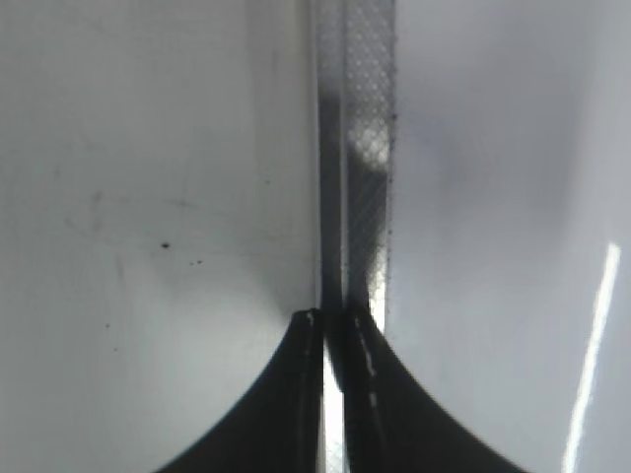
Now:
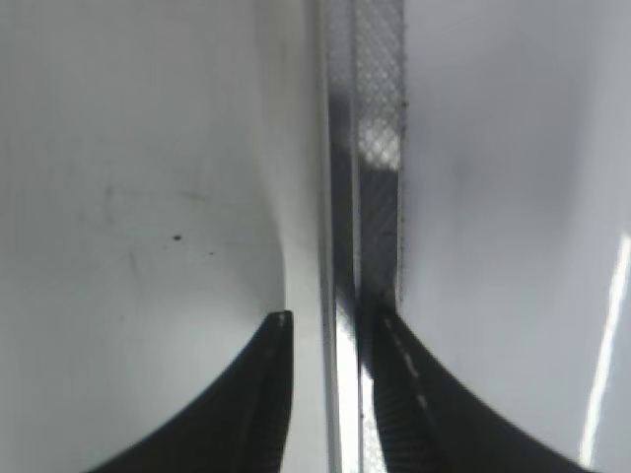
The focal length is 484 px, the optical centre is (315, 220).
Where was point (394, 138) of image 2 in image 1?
[385, 148]
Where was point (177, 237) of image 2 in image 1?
[165, 245]
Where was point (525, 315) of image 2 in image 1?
[515, 325]
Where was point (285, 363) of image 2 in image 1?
on the gripper
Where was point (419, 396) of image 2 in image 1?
on the gripper
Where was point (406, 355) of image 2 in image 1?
on the gripper
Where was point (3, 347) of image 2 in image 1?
out of view
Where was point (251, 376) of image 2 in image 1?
on the gripper
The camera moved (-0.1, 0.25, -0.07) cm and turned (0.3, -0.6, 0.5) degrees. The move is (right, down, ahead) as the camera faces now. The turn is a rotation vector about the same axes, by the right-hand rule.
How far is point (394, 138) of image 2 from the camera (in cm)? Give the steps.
Same point in image 1: (385, 148)
Lens distortion: small
Without the rotation = (385, 148) rotated by (-0.3, 0.6, -0.5) degrees = (390, 150)
Disparity in y = 150 − 138 = 12 px
Pixels from centre = 150 − 220 = -70 px
Depth = (focal length × move down − pixels from centre × move ahead) / disparity = (484 × 0.25 − (-70) × (-0.07)) / 12 = (121 − 4.9) / 12 = 116.1 / 12 = 9.7 cm
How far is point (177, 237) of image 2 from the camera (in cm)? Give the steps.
Same point in image 1: (165, 245)
Lens distortion: small
Without the rotation = (165, 245) rotated by (-0.3, 0.6, -0.5) degrees = (171, 249)
Disparity in y = 249 − 237 = 12 px
Pixels from centre = 249 − 220 = 29 px
Depth = (focal length × move down − pixels from centre × move ahead) / disparity = (484 × 0.25 − 29 × (-0.07)) / 12 = (121 − (-2.03)) / 12 = 123.03 / 12 = 10.3 cm
